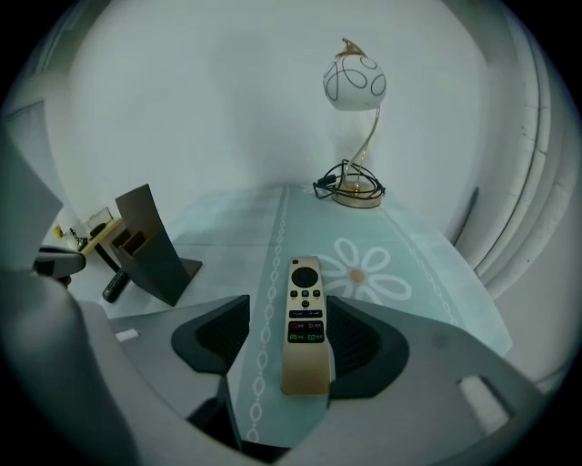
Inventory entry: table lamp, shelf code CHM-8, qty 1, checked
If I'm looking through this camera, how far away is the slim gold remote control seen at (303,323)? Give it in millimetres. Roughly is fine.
Approximately 123 millimeters

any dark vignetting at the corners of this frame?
Yes, the corners are black, like a fisheye view.

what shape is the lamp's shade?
The lampshade is round, like a globe.

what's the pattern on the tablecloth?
It has a white flower and chain-like lines on pale blue-green.

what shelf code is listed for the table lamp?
The table lamp's shelf code is CHM-8.

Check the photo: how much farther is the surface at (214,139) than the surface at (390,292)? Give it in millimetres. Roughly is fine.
Approximately 283 millimeters

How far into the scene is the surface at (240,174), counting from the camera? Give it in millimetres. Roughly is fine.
Approximately 521 millimeters

